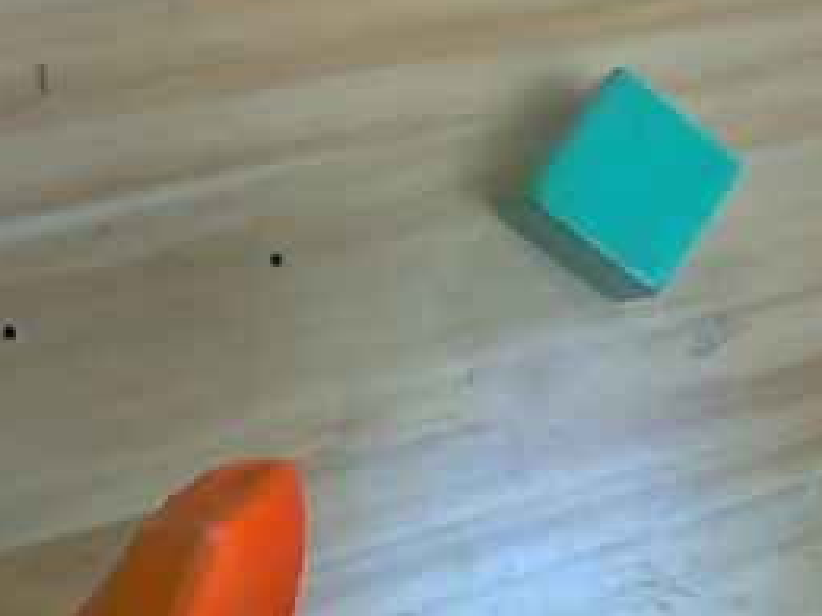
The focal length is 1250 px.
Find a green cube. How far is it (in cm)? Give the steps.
Position in the image: (633, 182)
Edges: (559, 139), (690, 245)
Apparent size = sqrt((690 - 559)^2 + (245 - 139)^2) = 169 px
Actual size: about 4.1 cm
Distance from the camera = focal length * actual size / apparent size = 1250 * 4.1 / 169 = 30.3 cm
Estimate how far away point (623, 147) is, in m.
0.302
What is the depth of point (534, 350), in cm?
34.0
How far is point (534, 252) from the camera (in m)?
0.338
